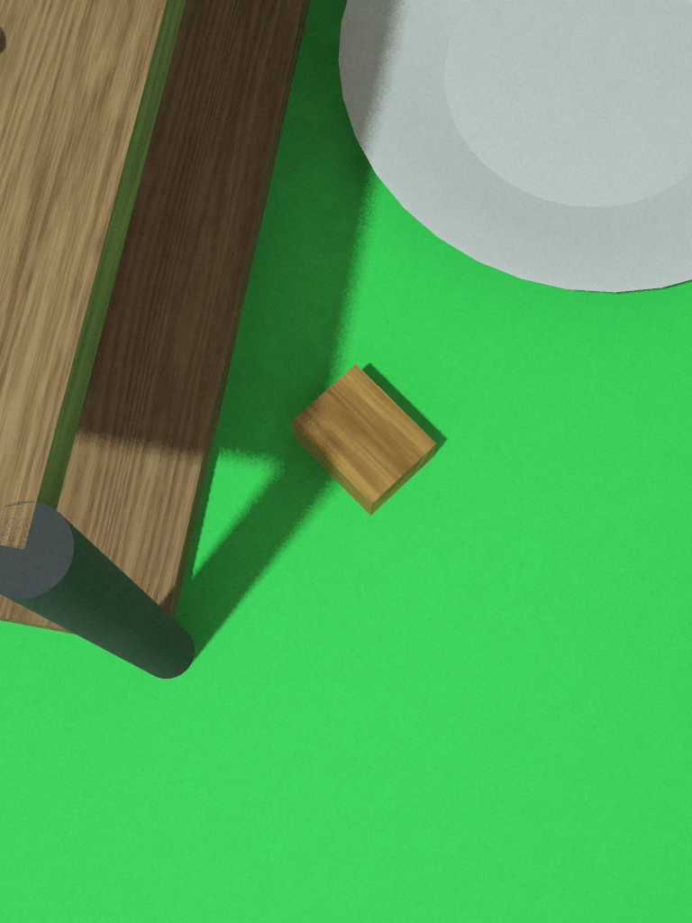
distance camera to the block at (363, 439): 453 mm
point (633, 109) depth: 513 mm
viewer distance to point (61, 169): 272 mm
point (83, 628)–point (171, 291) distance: 212 mm
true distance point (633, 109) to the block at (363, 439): 202 mm
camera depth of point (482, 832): 434 mm
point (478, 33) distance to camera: 523 mm
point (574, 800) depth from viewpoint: 437 mm
